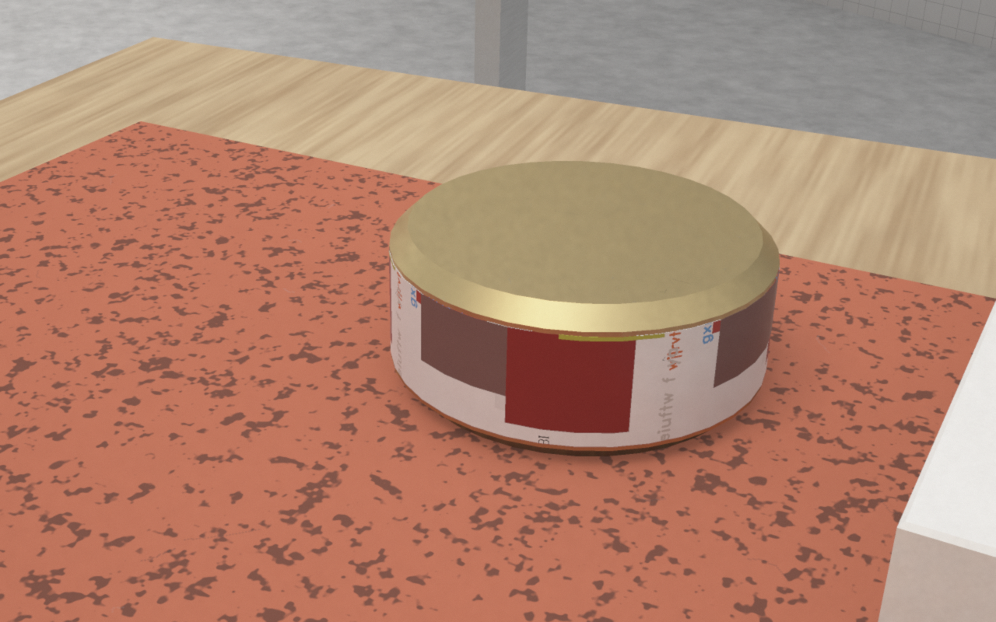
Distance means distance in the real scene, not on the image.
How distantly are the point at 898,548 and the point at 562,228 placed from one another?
127 millimetres

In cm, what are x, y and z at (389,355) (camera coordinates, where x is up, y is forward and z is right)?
(-1.0, 30.3, -2.5)

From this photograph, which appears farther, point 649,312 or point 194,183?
point 194,183

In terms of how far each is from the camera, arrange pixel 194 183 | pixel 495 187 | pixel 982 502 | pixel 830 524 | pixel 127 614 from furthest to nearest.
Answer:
pixel 194 183
pixel 495 187
pixel 830 524
pixel 127 614
pixel 982 502

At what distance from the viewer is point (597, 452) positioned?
10.36 inches

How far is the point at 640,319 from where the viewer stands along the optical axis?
0.823 feet

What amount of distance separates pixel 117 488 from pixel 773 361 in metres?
0.15

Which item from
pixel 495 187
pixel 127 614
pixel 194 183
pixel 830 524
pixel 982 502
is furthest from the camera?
pixel 194 183

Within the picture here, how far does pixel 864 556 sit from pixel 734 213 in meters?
0.09

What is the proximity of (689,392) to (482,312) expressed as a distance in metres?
0.04

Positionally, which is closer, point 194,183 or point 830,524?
point 830,524

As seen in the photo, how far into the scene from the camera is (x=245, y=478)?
25.8 cm

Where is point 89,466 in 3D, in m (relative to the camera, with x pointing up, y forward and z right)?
(-0.031, 0.260, -0.081)

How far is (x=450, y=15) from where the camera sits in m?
3.47

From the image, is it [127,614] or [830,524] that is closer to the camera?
[127,614]

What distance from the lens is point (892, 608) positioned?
0.577 feet

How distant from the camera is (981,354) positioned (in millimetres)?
211

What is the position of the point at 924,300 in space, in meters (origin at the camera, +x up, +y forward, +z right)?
(0.003, 0.334, 0.109)

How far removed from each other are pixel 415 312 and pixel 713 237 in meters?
0.07

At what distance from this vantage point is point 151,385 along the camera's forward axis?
288mm

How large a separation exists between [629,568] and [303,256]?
15.0cm

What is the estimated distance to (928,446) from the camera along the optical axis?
0.27m

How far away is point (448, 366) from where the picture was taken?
0.27 meters
